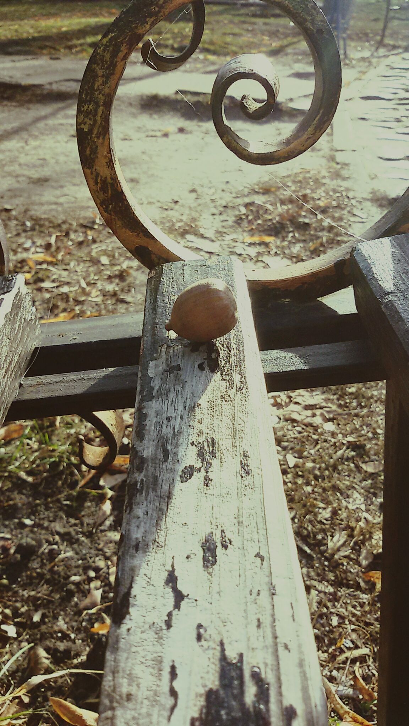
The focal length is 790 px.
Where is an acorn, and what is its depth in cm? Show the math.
Pixel: (203, 311)
Edge pixels: (167, 329), (232, 293)
Size in pixels = √((232 − 167)² + (329 − 293)²) = 74 px
Real size ≈ 2.5 cm
Distance from the camera = focal length × real size ÷ size in pixels = 790 × 2.5 ÷ 74 = 26.7 cm
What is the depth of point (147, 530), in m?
0.206
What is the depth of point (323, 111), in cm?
31.8
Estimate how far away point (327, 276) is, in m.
0.340
